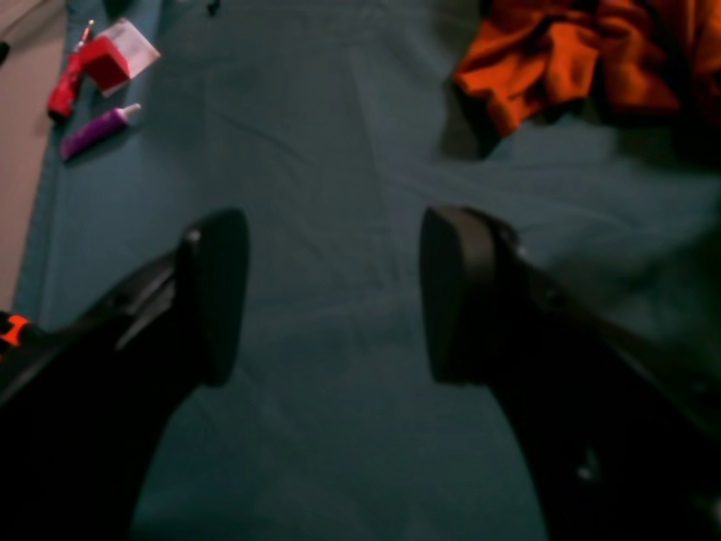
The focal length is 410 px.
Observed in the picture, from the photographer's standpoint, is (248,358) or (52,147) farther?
(52,147)

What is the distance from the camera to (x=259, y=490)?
0.228 m

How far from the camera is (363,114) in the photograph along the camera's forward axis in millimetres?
321

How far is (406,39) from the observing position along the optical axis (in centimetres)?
34.4

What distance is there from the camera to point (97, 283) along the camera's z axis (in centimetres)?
31.1

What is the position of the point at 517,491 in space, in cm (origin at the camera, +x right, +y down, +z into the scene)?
(7.8, 11.0, 20.3)

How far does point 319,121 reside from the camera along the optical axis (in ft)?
1.078

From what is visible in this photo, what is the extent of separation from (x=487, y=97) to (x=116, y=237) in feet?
0.983

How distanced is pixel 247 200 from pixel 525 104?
211 millimetres

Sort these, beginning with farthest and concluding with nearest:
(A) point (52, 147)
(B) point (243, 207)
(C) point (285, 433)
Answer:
(A) point (52, 147), (B) point (243, 207), (C) point (285, 433)

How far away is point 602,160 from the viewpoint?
0.866 ft

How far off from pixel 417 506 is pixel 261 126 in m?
0.297

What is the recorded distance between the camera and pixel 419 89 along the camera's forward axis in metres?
0.320

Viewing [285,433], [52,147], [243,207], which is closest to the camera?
[285,433]

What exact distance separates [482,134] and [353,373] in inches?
7.38

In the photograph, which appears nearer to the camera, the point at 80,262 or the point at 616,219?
the point at 616,219

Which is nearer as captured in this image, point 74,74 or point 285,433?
point 285,433

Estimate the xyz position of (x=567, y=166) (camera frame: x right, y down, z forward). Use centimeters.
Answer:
(13.3, -6.7, 26.8)

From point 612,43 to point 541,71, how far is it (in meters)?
0.045

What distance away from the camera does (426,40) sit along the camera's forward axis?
13.33 inches

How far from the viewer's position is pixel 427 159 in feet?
0.960

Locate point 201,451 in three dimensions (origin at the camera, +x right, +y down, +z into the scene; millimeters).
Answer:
(-96, 110, 243)

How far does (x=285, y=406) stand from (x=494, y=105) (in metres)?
0.229
